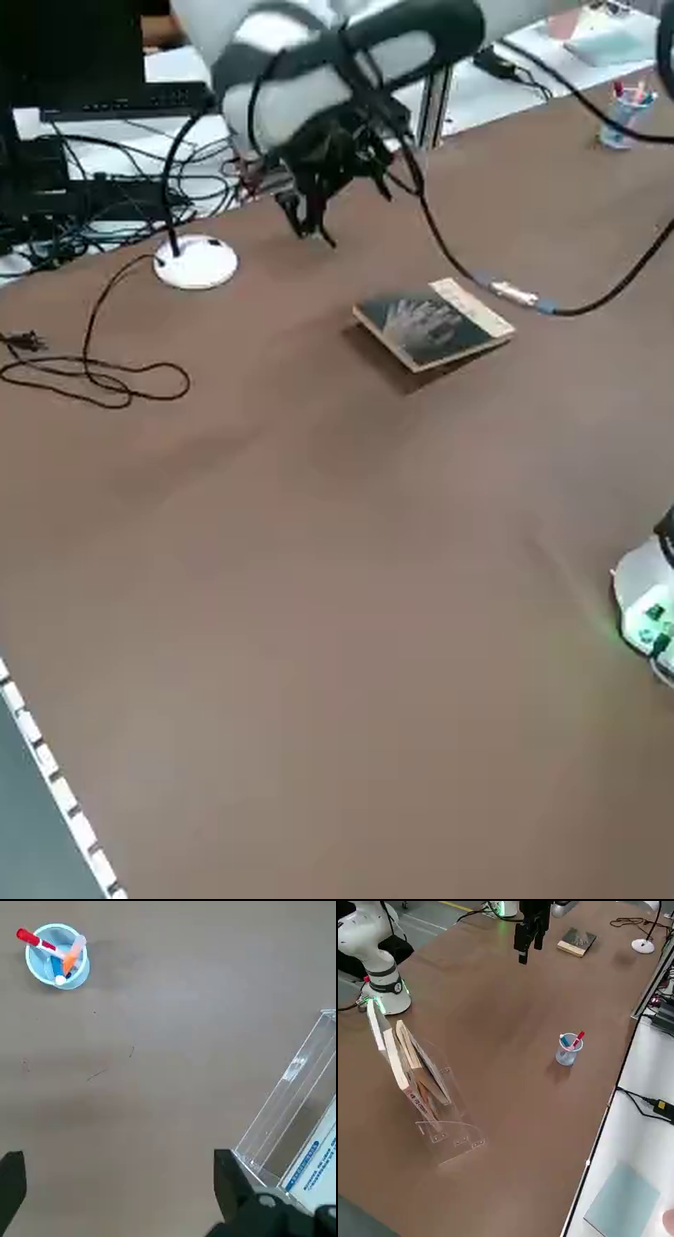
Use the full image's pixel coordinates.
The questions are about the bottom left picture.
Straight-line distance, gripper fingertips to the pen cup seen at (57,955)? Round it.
0.40 m in a straight line.

